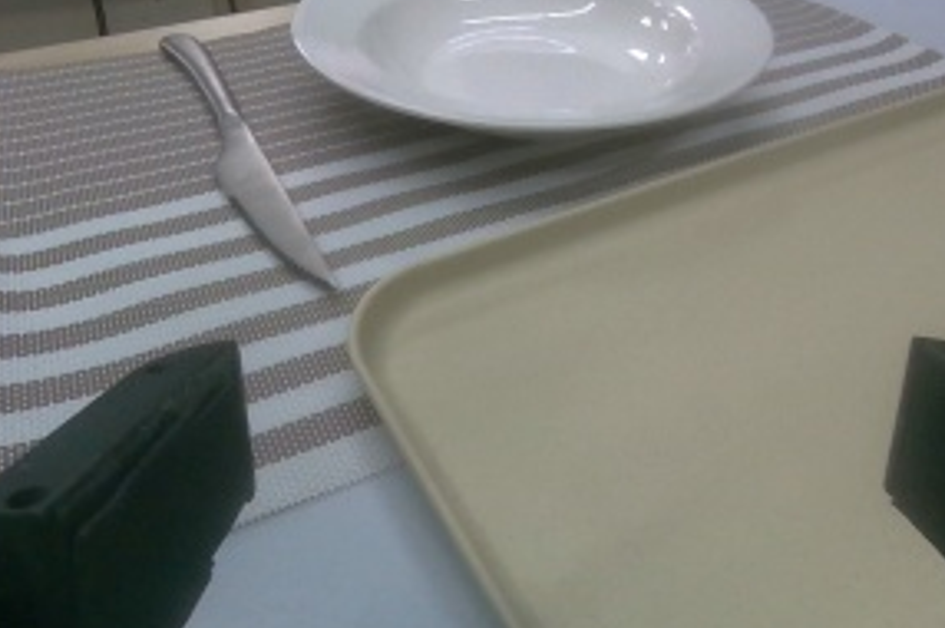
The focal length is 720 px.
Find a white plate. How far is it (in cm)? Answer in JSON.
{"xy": [497, 34], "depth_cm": 36.9}
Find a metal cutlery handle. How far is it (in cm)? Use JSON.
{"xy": [180, 47], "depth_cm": 35.4}
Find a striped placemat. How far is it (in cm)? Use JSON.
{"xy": [130, 272], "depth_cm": 23.6}
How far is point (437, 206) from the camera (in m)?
0.27
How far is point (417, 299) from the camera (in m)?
0.22
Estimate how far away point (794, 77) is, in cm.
35.4
